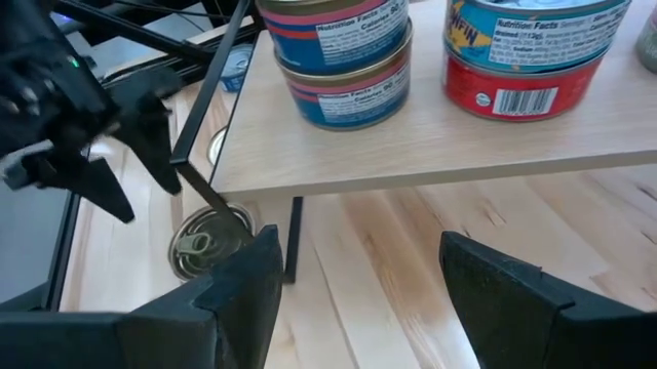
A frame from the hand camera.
Does the surface at (455, 123) fall at a range of less than 400 mm from the camera?

Yes.

Where along the depth axis is the surface at (100, 128), counting from the camera? Answer in millimeters.

276 mm.

What's the depth to the surface at (301, 89)? Answer in millimeters.

195 mm.

Depth-wise, which is further back, the surface at (35, 111) or the surface at (549, 272)?

The surface at (549, 272).

Say which is nearer to the lens: the surface at (370, 171) or the surface at (440, 15).

The surface at (370, 171).

What's the straight distance from the surface at (100, 128) over to the surface at (549, 272)? Answer in millimeters.

394 mm.

